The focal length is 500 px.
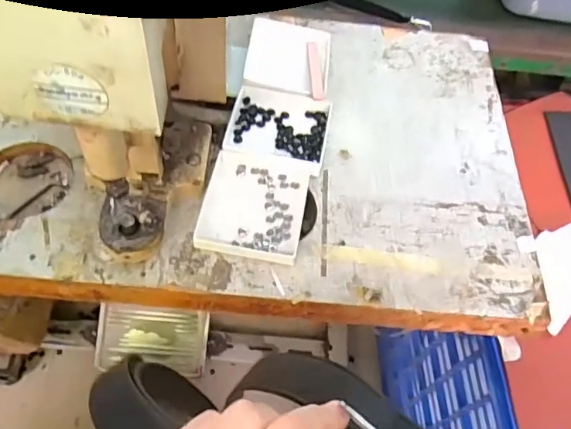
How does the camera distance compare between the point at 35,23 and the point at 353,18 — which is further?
the point at 353,18

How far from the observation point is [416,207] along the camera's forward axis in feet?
2.14

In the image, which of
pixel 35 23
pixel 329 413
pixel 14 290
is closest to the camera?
pixel 329 413

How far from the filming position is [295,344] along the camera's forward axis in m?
1.27

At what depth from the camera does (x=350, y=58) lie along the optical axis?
2.589 ft

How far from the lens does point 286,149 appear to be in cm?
67.9

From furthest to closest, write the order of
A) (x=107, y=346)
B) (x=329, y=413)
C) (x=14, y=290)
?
(x=107, y=346) > (x=14, y=290) > (x=329, y=413)

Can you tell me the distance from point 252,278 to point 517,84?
140.0 cm

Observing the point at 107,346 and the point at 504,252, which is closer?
the point at 504,252

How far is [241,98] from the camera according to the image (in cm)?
71.2

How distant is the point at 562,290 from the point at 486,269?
23.5 centimetres

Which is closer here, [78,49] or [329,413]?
[329,413]

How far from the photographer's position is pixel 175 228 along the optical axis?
1.974ft

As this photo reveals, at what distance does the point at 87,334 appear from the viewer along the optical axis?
48.68 inches

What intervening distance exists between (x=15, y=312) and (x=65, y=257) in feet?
2.00

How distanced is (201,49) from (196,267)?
274 mm

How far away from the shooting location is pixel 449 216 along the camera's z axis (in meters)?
0.65

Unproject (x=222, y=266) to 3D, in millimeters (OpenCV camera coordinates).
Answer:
(-74, 61, 580)

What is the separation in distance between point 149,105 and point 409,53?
57.5 centimetres

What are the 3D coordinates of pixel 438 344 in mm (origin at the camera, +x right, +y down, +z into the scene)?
(275, 233, 894)

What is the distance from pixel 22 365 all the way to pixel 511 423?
3.602ft

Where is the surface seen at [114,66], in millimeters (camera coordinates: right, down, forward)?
(-116, -100, 337)

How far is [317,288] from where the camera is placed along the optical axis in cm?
57.6
